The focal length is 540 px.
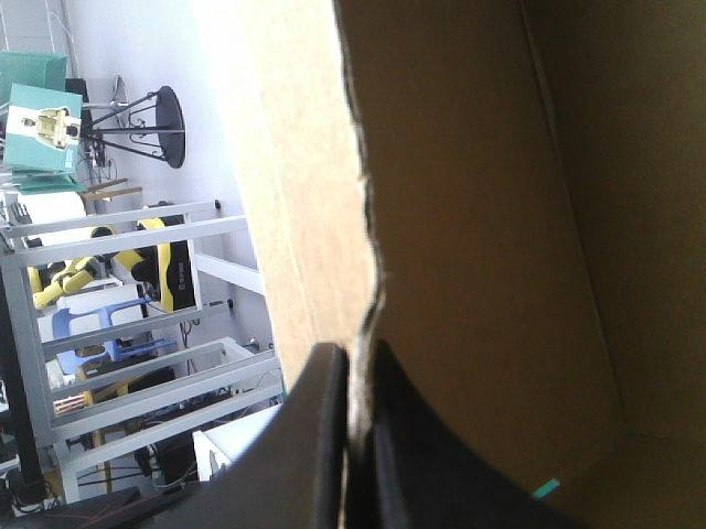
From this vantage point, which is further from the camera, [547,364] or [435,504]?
[547,364]

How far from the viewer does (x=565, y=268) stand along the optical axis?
217 mm

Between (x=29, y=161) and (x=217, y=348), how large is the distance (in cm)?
146.7

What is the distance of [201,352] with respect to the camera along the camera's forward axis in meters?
3.075

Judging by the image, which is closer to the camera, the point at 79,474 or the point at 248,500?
the point at 248,500

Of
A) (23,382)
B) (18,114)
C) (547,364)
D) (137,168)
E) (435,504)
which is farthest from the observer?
(137,168)

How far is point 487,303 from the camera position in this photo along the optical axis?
7.44 inches

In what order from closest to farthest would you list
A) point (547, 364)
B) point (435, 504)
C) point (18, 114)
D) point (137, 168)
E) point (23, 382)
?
point (435, 504), point (547, 364), point (23, 382), point (18, 114), point (137, 168)

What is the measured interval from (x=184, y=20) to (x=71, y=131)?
0.909m

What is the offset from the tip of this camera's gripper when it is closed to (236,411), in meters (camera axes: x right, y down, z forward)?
(-0.461, 0.685, 2.130)

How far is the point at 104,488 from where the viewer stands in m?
2.166

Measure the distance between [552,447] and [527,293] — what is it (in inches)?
2.19

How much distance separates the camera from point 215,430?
1.788 m

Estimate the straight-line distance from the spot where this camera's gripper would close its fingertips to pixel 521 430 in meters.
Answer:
0.098

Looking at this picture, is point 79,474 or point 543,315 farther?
point 79,474

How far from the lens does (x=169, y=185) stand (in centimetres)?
368.8

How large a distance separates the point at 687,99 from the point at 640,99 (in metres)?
0.015

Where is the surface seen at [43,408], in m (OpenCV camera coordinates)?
(-0.964, 0.542, 1.744)

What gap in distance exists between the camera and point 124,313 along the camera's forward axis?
12.643 feet

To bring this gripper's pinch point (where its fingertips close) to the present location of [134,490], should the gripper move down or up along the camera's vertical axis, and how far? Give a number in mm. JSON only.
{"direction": "down", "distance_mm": 770}

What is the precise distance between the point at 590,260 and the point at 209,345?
3.037 meters

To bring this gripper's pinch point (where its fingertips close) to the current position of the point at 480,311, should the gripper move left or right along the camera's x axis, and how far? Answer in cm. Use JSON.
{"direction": "right", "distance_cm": 4.3}

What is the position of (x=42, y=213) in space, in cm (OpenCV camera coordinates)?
(-192.4, -15.3, 346.5)

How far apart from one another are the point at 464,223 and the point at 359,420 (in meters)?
0.110

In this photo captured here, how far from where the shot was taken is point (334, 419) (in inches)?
3.37

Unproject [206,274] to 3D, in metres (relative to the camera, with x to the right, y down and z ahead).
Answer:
(-0.855, 0.226, 3.294)

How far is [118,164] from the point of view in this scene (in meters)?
4.652
